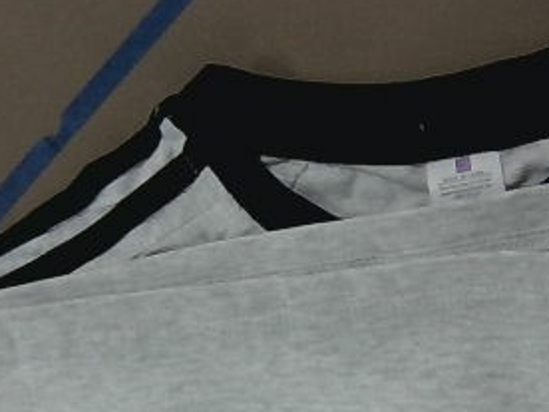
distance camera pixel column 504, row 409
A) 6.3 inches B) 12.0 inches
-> B) 12.0 inches
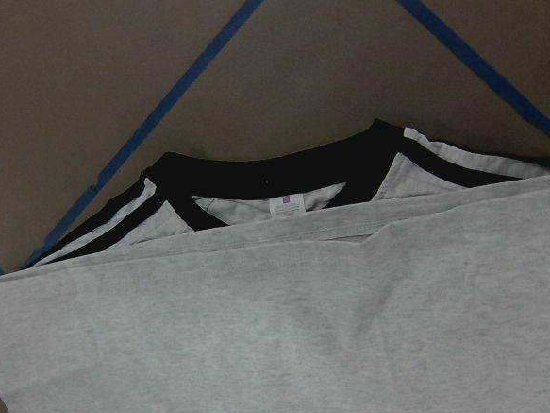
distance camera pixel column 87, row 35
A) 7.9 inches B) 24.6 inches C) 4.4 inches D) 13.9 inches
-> D) 13.9 inches
